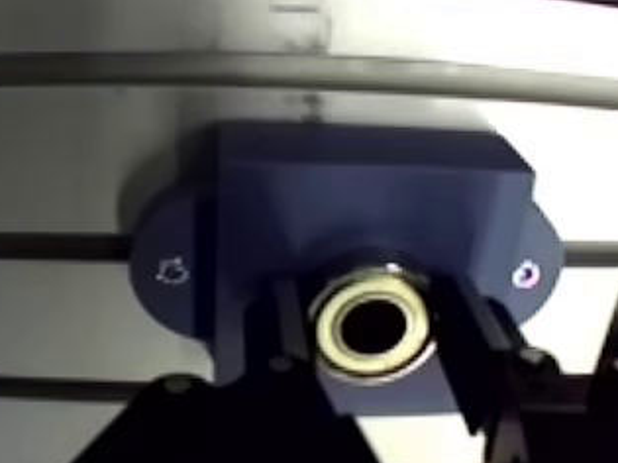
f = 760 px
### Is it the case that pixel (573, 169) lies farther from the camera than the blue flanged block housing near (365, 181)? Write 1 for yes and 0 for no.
1

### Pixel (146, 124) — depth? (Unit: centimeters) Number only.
18.4

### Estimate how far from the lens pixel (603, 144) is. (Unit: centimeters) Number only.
20.1

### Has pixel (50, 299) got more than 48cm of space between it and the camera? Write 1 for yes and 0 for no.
0

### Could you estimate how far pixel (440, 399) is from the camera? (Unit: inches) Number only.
8.0

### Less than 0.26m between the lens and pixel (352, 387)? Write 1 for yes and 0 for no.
1

